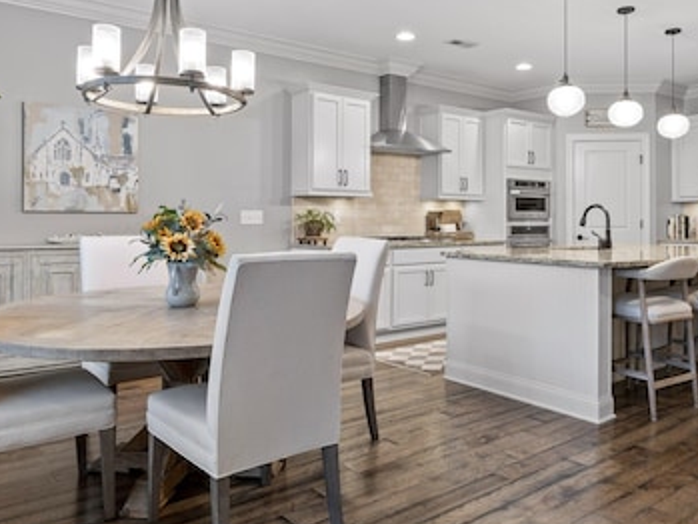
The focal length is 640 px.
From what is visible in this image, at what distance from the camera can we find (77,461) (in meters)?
2.95

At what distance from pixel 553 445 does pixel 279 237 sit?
316cm

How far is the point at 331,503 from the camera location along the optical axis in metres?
2.21

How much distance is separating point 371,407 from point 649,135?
5.30 metres

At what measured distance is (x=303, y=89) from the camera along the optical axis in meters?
5.51

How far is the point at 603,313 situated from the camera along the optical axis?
340cm

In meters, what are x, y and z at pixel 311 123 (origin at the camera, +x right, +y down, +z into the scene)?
(-0.31, -1.19, 5.39)

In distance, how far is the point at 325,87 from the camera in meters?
5.43

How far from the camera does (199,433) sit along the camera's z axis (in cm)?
203

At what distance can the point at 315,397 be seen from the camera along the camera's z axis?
2.15m

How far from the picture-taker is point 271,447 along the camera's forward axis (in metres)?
2.09

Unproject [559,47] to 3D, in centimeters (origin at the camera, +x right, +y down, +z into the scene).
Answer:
(185, -189, 538)

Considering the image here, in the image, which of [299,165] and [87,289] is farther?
[299,165]

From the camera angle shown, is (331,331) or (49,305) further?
(49,305)

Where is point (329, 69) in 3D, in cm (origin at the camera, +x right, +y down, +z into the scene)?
(-18, -179, 579)

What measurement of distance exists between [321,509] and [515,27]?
3.89 m

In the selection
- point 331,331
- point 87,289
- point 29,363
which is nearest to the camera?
point 331,331

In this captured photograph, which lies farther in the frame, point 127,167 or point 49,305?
point 127,167

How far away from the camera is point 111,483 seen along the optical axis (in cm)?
243

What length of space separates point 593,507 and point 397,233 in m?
4.19

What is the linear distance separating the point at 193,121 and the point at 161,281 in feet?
6.45

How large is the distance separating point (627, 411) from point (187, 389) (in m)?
2.51

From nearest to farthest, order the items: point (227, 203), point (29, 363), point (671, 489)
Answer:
point (671, 489) < point (29, 363) < point (227, 203)
